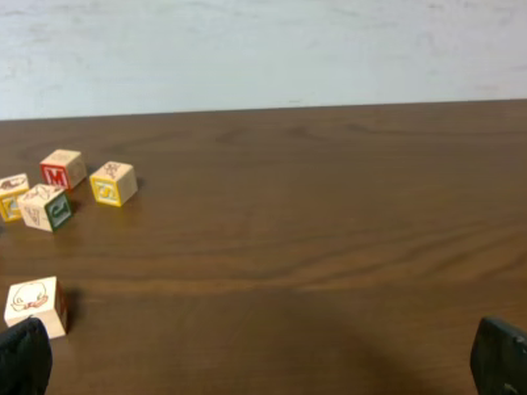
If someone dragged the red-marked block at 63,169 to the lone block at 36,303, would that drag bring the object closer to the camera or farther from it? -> closer
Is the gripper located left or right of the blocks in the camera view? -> right
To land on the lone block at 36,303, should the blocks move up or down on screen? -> down
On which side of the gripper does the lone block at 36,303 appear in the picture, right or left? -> left
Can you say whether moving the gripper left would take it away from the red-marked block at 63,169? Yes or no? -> no
